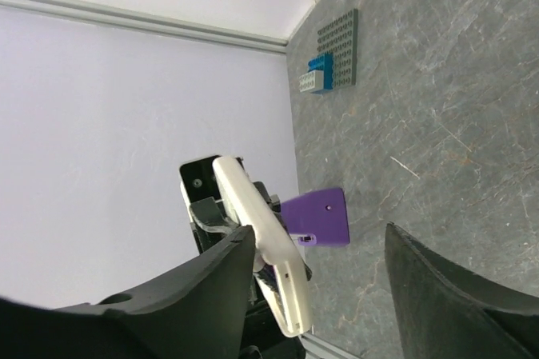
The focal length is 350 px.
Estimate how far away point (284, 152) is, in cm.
87.4
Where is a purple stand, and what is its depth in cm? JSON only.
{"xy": [315, 212], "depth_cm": 62.2}
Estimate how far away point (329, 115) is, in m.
0.685
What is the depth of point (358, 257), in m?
0.614
